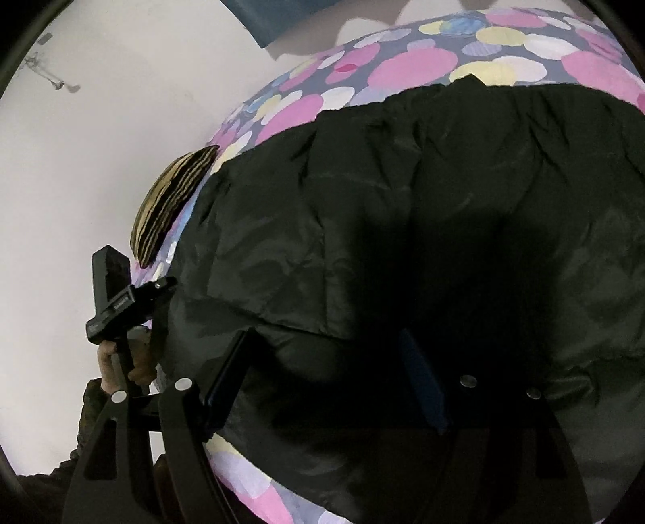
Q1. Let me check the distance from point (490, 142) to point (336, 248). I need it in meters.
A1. 0.112 m

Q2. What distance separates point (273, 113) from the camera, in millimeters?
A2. About 481 mm.

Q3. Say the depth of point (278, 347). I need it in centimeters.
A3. I'd say 12.2 cm.

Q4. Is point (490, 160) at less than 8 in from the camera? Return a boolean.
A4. True

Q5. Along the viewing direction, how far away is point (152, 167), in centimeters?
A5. I'd estimate 84.6 cm.

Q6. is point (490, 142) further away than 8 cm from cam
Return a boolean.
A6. True

